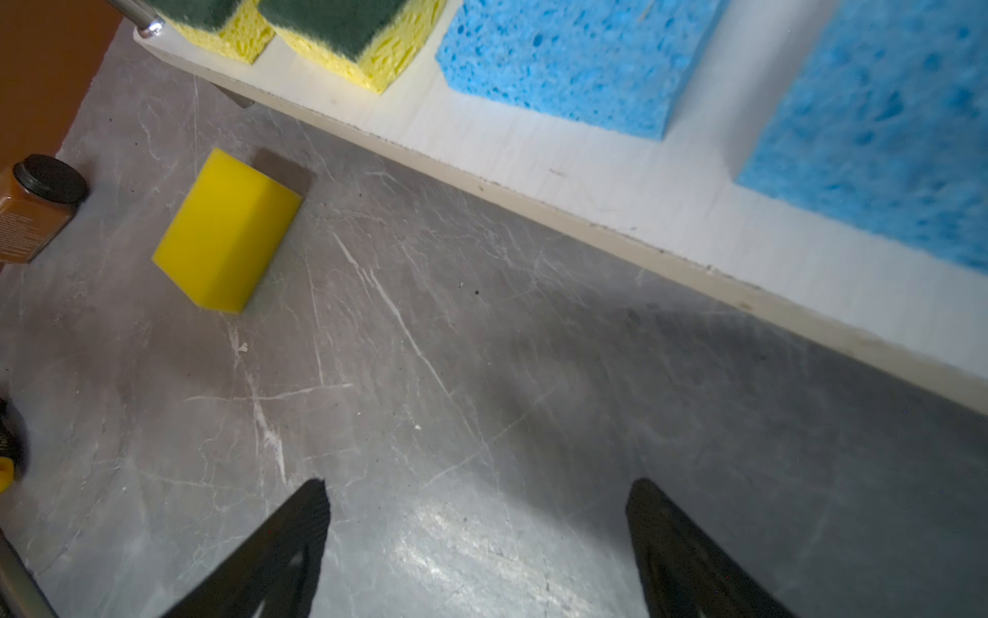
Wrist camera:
**So is the blue sponge at (588, 61) closer to the fingertips, or the green-topped sponge at (362, 37)?**
It's the blue sponge that's closer.

